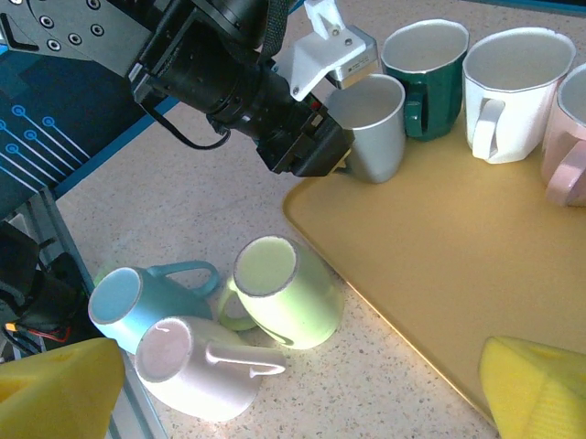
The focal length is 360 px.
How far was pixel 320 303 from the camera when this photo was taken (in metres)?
0.306

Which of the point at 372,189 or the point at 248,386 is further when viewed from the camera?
the point at 372,189

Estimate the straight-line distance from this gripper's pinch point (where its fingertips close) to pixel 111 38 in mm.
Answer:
206

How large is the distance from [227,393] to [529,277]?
0.279 m

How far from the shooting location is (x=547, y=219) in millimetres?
334

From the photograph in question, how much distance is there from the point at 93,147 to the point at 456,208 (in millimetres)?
651

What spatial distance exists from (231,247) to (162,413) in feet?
0.626

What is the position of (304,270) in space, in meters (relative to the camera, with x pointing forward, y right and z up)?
(0.283, 0.008, -0.037)

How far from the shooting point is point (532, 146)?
35.2cm

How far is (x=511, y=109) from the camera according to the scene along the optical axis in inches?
11.85

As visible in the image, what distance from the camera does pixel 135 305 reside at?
1.005ft

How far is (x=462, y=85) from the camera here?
0.334 m

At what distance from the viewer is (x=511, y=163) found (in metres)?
0.378

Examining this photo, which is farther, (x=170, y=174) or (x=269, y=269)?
(x=170, y=174)

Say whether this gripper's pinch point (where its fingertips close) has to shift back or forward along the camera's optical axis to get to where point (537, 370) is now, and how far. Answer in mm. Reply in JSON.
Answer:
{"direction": "back", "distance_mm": 21}

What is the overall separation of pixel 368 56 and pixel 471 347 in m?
0.249

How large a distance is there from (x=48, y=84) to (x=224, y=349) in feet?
1.885

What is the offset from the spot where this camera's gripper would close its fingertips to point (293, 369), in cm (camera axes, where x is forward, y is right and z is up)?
(24.4, -0.2, -10.4)

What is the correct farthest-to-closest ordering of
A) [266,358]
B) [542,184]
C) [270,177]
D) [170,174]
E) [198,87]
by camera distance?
[170,174], [270,177], [542,184], [266,358], [198,87]

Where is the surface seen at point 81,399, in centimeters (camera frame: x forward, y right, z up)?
(7.8, -4.6, -3.9)

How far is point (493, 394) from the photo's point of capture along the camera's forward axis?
0.087 metres

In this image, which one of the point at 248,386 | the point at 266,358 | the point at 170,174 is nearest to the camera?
the point at 266,358

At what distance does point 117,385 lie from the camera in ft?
0.300

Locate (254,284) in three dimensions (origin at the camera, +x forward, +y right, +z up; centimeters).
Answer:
(28.0, -3.1, -4.8)

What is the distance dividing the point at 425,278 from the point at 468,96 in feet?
0.571

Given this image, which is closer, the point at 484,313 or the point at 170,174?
the point at 484,313

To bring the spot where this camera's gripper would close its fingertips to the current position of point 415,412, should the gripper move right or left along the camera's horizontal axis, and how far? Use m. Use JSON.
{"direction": "right", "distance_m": 0.096}
